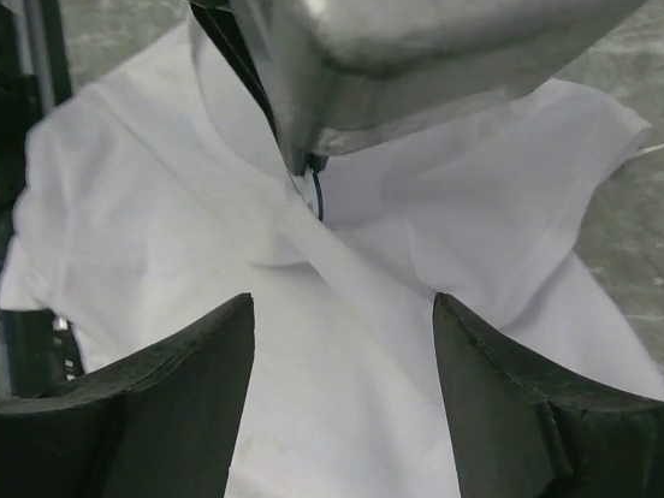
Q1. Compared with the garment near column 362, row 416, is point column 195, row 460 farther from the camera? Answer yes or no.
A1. No

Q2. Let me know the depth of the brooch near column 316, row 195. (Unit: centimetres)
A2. 20.8 centimetres

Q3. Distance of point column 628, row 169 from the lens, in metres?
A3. 0.253 metres

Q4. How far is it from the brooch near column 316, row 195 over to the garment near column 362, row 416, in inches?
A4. 5.8 inches

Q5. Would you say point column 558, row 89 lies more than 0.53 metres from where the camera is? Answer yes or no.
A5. No

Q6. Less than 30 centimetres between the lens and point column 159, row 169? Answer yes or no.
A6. No

